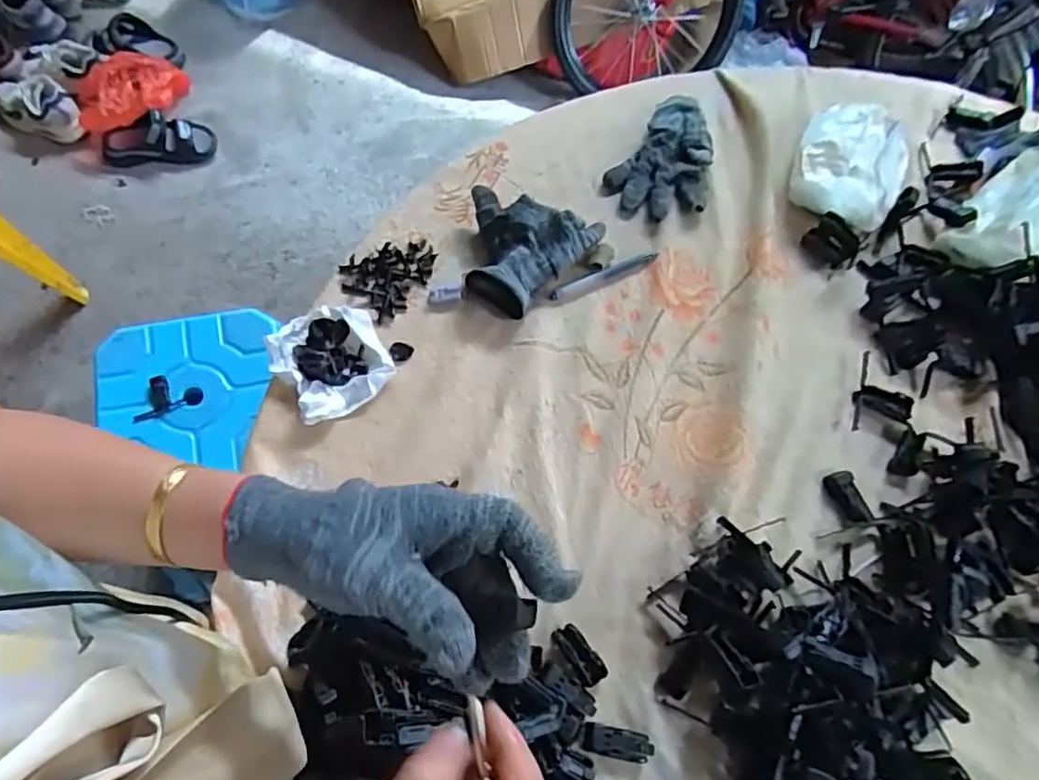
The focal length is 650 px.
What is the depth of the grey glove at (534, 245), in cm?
61.7
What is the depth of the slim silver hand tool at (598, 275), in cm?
63.6
